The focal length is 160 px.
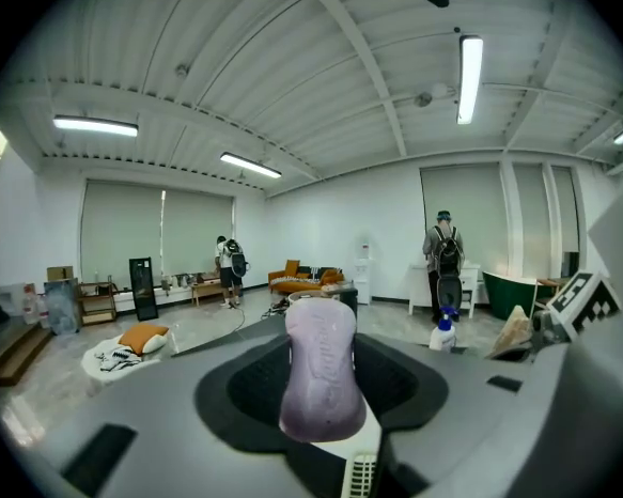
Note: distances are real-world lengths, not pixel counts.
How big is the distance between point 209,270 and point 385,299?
3698 millimetres

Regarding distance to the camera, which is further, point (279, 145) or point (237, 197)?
point (237, 197)

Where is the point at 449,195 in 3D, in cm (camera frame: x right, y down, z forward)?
(233.4, -96.0, 216.1)

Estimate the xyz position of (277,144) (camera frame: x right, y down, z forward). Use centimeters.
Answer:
(-57.3, -172.1, 240.0)

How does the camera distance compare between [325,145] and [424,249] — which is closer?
[424,249]

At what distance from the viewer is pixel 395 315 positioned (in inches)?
81.36

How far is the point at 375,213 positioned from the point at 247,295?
3.149 metres

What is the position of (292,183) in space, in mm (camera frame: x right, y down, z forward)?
(-473, -1597, 3770)

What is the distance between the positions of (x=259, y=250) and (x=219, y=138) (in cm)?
273.7

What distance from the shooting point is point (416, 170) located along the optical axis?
2.376 meters

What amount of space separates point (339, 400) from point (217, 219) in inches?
162.51

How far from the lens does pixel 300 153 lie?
8.824 feet

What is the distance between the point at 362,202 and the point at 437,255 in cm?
175.7

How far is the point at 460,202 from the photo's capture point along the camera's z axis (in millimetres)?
2065

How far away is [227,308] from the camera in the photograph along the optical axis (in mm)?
2558

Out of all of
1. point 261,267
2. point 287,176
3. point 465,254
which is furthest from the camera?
point 261,267

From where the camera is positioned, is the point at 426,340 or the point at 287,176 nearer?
the point at 426,340

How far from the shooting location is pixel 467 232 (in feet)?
6.597

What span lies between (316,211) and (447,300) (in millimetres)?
2891

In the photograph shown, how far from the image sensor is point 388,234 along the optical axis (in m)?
2.667

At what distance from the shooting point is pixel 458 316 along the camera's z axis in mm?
1617

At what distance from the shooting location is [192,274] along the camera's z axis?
2.962 m

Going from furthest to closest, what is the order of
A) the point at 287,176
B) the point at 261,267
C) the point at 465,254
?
the point at 261,267 → the point at 287,176 → the point at 465,254
